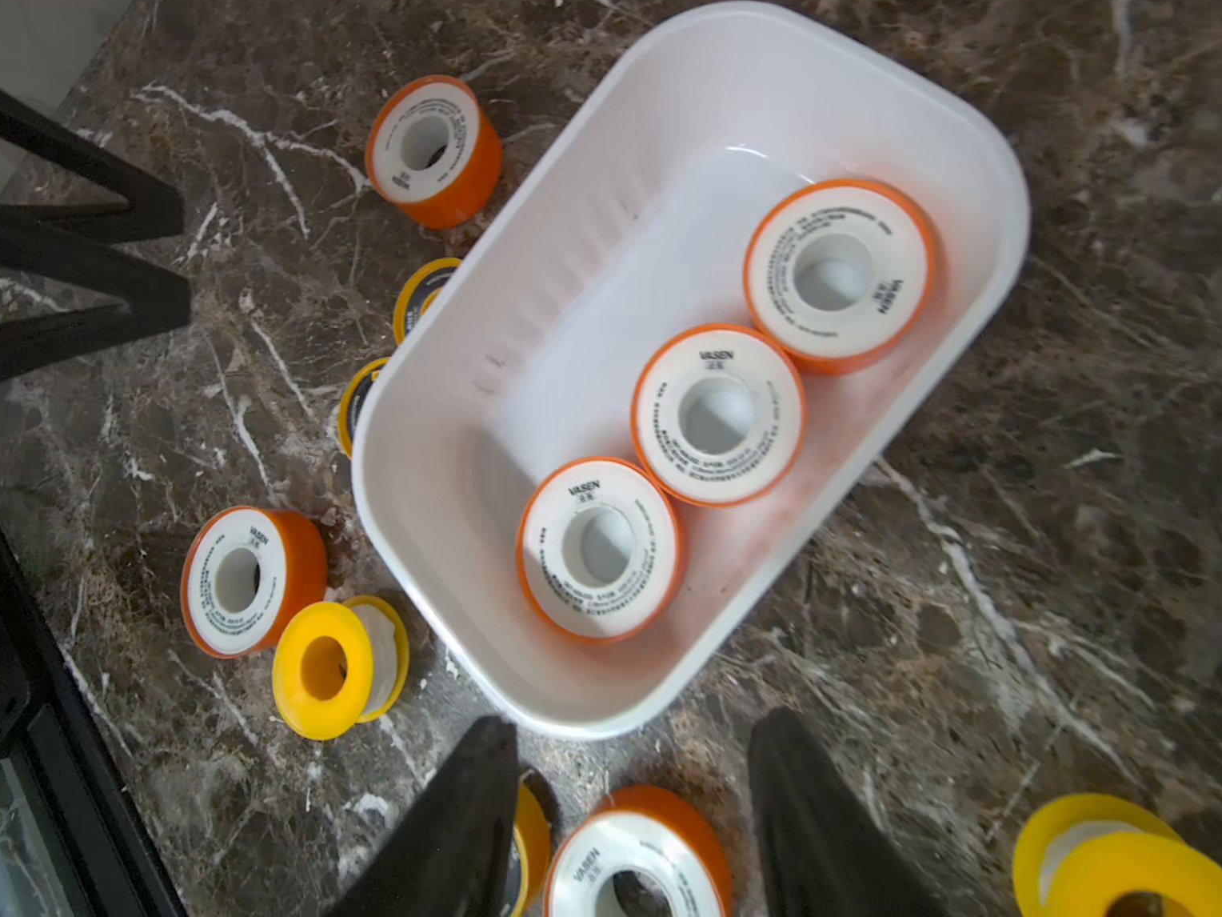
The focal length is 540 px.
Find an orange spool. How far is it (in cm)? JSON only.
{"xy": [641, 860], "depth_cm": 20.4}
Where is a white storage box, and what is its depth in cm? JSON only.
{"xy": [441, 390], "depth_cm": 24.3}
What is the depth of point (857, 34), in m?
0.259
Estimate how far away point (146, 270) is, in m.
0.161
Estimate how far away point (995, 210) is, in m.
0.174
